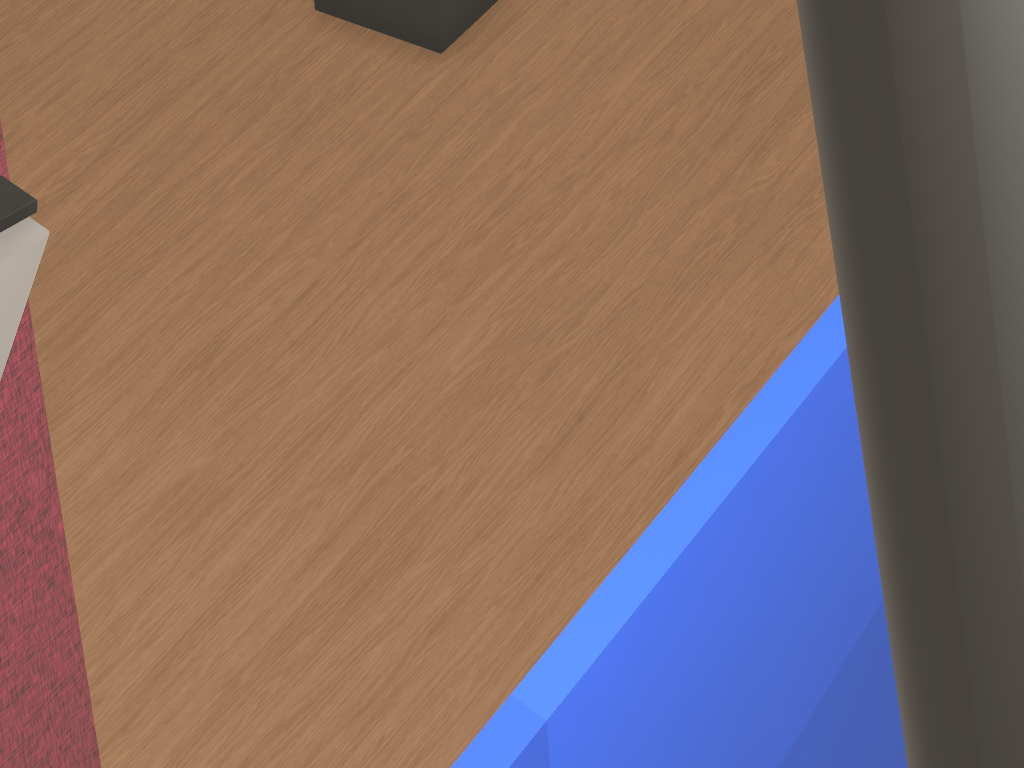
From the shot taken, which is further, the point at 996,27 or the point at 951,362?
the point at 951,362

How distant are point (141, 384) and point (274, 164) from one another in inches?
14.25

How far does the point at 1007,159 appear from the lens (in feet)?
2.42

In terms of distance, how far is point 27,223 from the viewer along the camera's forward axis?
1.01 metres

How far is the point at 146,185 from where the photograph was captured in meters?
3.20

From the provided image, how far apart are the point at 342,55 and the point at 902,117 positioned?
2667 millimetres

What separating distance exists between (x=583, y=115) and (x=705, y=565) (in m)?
1.97

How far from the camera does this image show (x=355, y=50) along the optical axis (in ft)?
11.08

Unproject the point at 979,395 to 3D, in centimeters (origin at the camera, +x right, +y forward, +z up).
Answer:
(11.9, 78.2, -0.3)

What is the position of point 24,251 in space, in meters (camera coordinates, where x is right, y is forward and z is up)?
(-0.159, 1.003, 0.043)

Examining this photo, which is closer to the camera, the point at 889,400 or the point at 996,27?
the point at 996,27

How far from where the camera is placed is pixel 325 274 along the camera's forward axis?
3.09 meters

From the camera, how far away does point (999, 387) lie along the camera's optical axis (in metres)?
0.78

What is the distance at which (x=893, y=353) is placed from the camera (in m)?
0.79

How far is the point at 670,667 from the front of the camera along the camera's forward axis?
4.427ft

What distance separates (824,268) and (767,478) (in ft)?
5.67

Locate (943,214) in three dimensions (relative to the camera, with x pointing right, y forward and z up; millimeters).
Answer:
(105, 749, 41)

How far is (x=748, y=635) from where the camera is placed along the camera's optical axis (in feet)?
4.69

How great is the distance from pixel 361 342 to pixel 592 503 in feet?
1.05

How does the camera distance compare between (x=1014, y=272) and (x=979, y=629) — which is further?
(x=979, y=629)

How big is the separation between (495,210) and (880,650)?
5.169 feet

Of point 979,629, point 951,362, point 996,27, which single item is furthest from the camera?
point 979,629

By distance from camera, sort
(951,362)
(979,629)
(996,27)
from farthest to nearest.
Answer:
(979,629)
(951,362)
(996,27)
